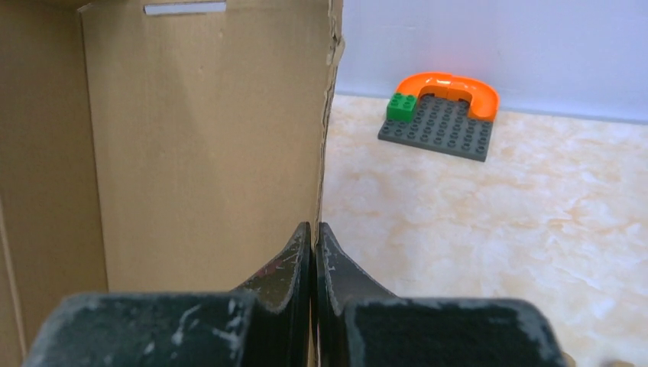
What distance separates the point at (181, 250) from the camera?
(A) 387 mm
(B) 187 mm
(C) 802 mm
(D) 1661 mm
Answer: (B)
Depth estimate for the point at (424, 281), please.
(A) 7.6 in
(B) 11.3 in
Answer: (B)
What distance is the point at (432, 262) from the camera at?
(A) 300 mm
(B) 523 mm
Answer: (A)
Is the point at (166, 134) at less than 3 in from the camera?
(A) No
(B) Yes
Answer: (A)
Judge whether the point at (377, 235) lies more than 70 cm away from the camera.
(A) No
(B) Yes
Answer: (A)
